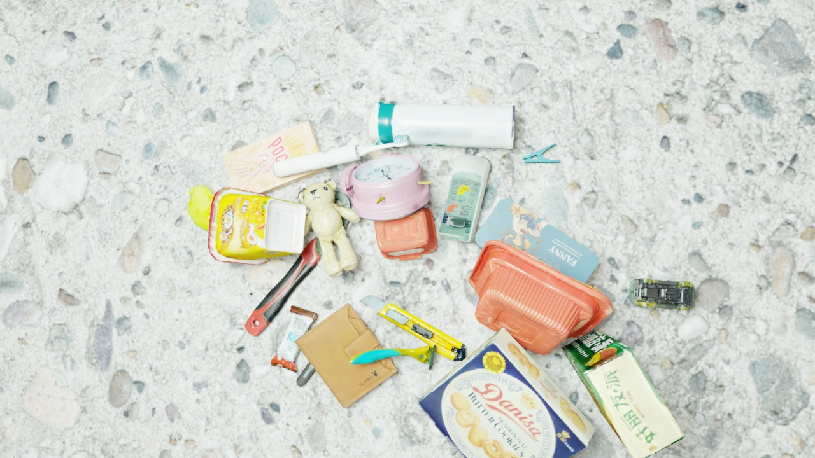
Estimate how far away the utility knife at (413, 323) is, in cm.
90.6
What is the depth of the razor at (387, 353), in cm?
87.7
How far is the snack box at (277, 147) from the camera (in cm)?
96.0
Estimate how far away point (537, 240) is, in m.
0.836
